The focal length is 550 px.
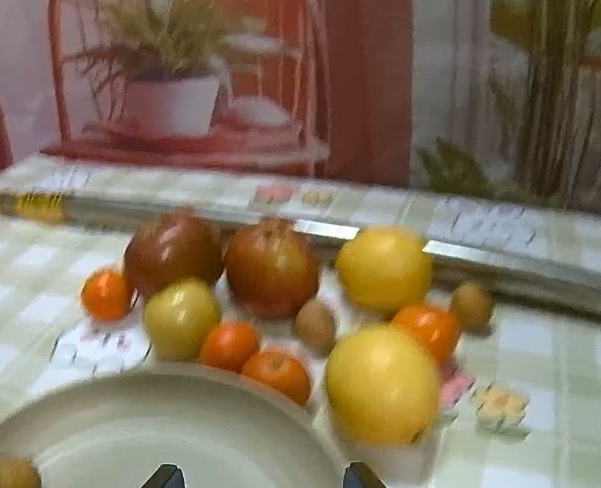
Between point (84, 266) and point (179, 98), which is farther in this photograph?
point (179, 98)

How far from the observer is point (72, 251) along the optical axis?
17.57 inches

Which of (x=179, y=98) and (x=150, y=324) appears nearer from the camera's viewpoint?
(x=150, y=324)

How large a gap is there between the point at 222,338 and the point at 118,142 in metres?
0.601

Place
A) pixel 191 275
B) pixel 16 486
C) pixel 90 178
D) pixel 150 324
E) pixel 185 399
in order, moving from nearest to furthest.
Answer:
pixel 16 486 < pixel 185 399 < pixel 150 324 < pixel 191 275 < pixel 90 178

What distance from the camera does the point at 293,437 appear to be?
0.778 ft

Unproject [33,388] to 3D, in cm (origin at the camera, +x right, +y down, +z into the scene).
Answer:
(-16.2, 8.3, 30.0)

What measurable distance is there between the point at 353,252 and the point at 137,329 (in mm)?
147

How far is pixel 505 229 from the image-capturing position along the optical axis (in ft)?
1.486

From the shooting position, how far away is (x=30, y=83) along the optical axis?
0.777m

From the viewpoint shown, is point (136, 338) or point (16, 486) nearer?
point (16, 486)

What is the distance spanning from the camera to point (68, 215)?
484mm

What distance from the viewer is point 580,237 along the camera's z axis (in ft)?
1.459

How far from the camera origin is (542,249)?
0.422m

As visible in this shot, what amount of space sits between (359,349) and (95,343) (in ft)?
0.591

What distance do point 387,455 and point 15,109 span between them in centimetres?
81.8

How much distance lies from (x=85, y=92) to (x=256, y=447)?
69.1 centimetres

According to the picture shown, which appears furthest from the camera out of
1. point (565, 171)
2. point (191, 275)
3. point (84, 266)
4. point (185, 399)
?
point (565, 171)

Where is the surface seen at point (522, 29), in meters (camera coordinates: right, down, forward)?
(0.264, -0.265, 0.592)

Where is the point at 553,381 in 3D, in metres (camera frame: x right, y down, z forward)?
(0.147, 0.074, 0.289)

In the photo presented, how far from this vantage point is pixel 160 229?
0.347 meters

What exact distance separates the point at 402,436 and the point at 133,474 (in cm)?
12.8

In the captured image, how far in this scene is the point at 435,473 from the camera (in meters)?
0.241
